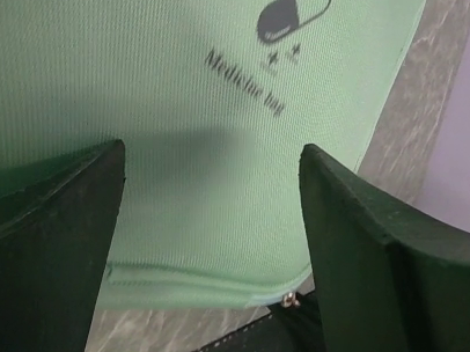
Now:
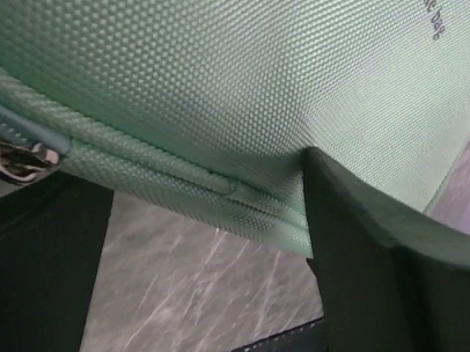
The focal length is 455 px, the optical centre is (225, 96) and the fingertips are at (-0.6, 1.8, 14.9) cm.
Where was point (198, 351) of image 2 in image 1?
out of view
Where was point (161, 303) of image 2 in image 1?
[122, 318]
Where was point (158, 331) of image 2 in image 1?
[123, 343]
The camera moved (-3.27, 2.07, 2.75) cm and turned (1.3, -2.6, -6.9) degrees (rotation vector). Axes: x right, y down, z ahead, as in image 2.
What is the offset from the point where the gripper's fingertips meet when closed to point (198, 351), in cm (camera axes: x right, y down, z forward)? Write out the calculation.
In image 1: out of view, so can't triangulate
Depth ≈ 30.8 cm
Right of the camera = (x - centre x) × depth / focal length = (198 - 225) × 30.8 / 455 = -1.8 cm
Down from the camera = (y - centre y) × depth / focal length = (351 - 96) × 30.8 / 455 = 17.3 cm
From the fingertips = (right, down, depth) - fingertips = (-1.8, 17.3, 30.8) - (-0.6, 1.8, 14.9) = (-1.2, 15.5, 15.9) cm
Between the fingers? no
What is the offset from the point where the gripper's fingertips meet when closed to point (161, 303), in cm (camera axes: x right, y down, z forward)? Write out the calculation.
In image 1: (122, 318)
Lens distortion: small
Corrected for the turn = (122, 318) rotated by (-1.3, 2.6, 6.9) degrees = (116, 316)
Shift in x = 116 - 161 = -45 px
Pixels from centre = 116 - 225 = -109 px
Depth = (focal length × move right - pixels from centre × move ahead) / shift = (455 × (-3.27) - (-109) × 2.75) / (-45) = (-1487.85 - (-299.75)) / (-45) = -1188.1 / (-45) = 26.4 cm
Right of the camera = (x - centre x) × depth / focal length = (161 - 225) × 26.4 / 455 = -3.7 cm
Down from the camera = (y - centre y) × depth / focal length = (303 - 96) × 26.4 / 455 = 12.0 cm
From the fingertips = (right, down, depth) - fingertips = (-3.7, 12.0, 26.4) - (-0.6, 1.8, 14.9) = (-3.1, 10.2, 11.5) cm
Between the fingers? no
